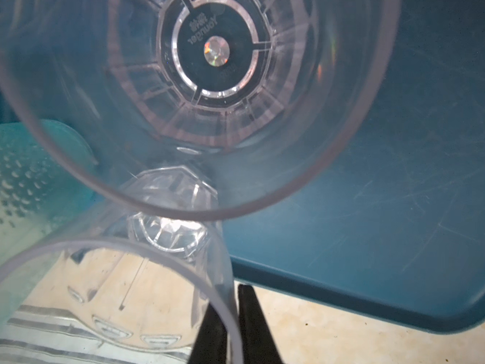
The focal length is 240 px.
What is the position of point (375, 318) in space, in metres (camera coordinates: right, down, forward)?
(0.108, 0.104, 0.211)

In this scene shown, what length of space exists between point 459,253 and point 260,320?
194mm

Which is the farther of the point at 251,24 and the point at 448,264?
the point at 448,264

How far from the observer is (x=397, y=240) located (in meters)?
0.186

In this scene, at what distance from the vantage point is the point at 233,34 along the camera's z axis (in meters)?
0.127

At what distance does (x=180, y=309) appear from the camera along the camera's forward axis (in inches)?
5.92

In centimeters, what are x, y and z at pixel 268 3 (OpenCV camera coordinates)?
(1.3, -8.6, 12.2)

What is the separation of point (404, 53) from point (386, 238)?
116 mm

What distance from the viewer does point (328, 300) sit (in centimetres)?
20.1

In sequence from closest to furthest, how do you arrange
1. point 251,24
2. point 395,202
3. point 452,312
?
point 251,24
point 395,202
point 452,312

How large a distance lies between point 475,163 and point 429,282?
0.093 meters

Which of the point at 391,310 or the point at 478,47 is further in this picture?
the point at 391,310

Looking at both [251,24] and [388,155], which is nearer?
[251,24]

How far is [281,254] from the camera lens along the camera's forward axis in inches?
7.35

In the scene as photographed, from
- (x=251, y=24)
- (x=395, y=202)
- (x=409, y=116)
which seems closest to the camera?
(x=251, y=24)

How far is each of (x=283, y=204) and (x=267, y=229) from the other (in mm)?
22

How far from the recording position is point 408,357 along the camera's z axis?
246 millimetres

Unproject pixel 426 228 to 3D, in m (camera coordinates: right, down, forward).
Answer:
(0.131, 0.030, 0.183)

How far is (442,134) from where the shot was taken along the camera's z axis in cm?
15.6

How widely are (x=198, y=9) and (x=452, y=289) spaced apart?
10.47 inches

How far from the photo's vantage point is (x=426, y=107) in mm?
149

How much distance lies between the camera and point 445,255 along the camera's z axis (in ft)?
0.636

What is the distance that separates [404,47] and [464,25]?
3.2 centimetres
